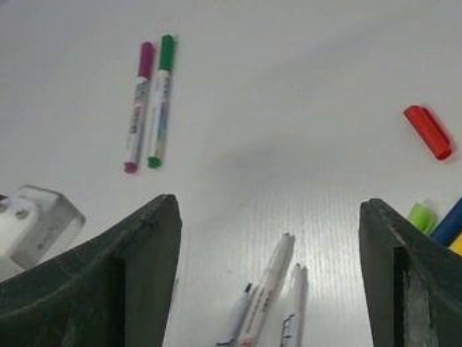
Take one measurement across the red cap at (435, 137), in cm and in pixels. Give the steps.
Physical size ≈ 4.3 cm
Opposite edges: (412, 105), (450, 157)
Size in pixels = √((450 − 412)² + (157 − 105)²) = 64 px
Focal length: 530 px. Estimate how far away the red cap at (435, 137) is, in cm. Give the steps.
Distance = focal length × physical size ÷ size in pixels = 530 × 4.3 ÷ 64 = 35.6 cm
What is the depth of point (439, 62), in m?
0.36
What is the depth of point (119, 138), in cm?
51.2
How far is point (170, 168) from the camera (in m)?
0.46
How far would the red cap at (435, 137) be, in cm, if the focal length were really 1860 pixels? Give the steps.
Distance = focal length × physical size ÷ size in pixels = 1860 × 4.3 ÷ 64 = 125.0 cm
